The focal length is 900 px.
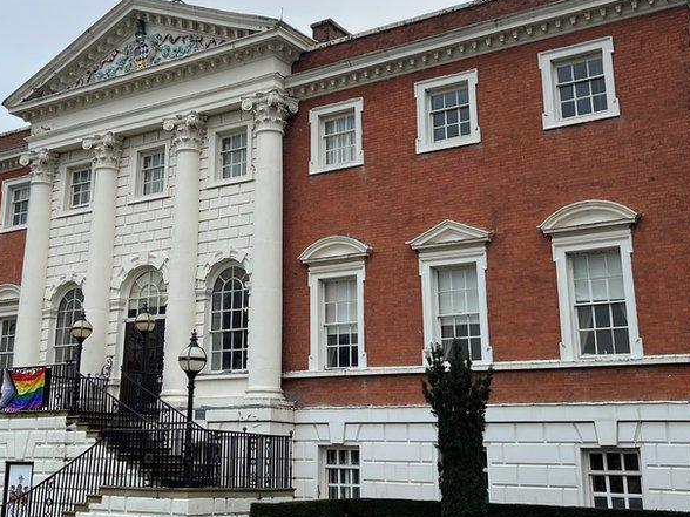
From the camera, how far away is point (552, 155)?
64.5ft

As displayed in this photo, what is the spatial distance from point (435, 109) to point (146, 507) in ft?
37.1

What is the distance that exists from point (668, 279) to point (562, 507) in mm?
4997

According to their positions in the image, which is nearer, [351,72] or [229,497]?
[229,497]

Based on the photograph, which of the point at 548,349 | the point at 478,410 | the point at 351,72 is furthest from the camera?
the point at 351,72

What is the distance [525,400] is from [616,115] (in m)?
6.17

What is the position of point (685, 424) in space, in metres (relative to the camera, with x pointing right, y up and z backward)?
(6.18, -3.03, -17.15)

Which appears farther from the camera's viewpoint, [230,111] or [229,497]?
[230,111]

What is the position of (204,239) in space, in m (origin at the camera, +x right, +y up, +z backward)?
(-3.68, 0.49, -23.46)

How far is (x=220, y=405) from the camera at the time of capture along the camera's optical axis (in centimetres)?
2143

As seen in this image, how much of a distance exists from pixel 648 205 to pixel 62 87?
17.2m

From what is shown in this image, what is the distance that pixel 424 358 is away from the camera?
20.2 metres

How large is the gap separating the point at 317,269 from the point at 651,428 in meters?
8.38

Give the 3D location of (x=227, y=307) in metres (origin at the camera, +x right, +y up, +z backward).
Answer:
(-3.03, -1.27, -23.02)

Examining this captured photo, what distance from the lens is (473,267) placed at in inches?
798

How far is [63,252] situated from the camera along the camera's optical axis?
26.0m

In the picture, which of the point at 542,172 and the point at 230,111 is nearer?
the point at 542,172

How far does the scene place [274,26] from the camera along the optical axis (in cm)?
2271

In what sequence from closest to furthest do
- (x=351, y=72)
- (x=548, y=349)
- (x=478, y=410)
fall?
(x=478, y=410)
(x=548, y=349)
(x=351, y=72)

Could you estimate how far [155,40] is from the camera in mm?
25083

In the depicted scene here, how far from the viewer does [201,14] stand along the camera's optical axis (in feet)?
78.1

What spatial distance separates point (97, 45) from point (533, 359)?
1556cm

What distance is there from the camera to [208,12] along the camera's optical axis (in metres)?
23.6
